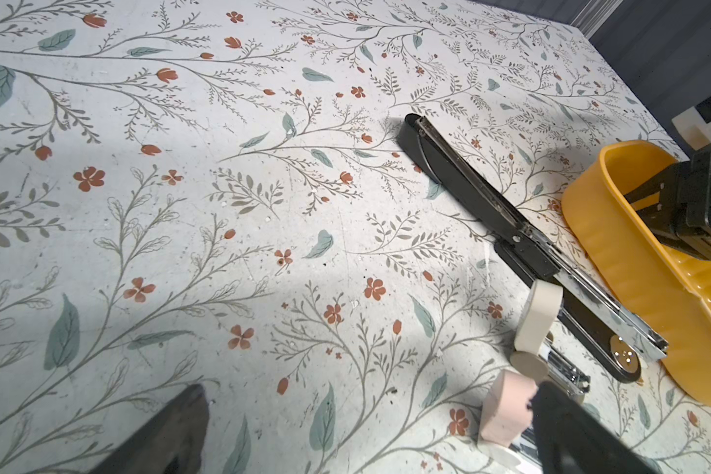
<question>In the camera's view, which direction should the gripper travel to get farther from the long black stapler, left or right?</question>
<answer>left</answer>
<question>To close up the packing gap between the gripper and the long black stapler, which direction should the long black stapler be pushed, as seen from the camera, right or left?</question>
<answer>left</answer>
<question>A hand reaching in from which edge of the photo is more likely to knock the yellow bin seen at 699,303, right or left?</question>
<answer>right</answer>
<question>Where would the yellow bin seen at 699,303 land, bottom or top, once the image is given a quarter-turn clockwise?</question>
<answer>bottom</answer>
